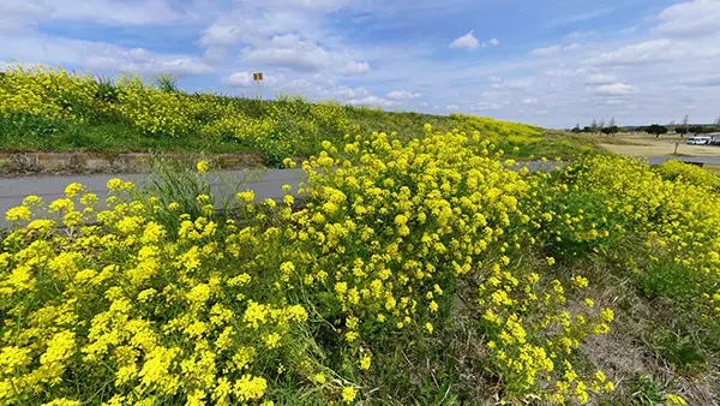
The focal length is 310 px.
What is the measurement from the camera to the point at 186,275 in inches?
80.4

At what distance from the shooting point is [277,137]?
733cm

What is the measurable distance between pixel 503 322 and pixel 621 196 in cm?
405

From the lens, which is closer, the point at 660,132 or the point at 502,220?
the point at 502,220

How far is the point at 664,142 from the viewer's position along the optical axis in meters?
39.0

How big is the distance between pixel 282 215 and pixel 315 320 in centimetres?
97

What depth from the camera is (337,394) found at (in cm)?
189

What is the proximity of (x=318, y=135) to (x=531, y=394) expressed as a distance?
7.40 meters

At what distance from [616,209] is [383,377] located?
13.6 ft

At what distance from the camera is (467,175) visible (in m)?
3.43

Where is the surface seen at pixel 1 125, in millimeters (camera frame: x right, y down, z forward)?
(-5831, -1260, 5078)

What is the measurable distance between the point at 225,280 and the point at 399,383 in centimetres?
135

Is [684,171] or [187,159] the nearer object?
[187,159]

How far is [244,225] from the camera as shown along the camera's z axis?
10.5ft

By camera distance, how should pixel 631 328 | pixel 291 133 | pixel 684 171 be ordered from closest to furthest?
1. pixel 631 328
2. pixel 291 133
3. pixel 684 171

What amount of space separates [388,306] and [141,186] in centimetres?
385

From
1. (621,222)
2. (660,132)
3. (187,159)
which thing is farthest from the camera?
(660,132)

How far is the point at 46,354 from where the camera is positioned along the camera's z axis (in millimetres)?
1330

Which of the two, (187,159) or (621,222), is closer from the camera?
(621,222)

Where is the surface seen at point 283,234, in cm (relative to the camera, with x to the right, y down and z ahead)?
(-66, 27, 269)

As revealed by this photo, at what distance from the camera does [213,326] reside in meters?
1.74

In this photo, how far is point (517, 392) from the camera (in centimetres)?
207

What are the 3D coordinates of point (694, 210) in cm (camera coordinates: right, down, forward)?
(501, 12, 468)
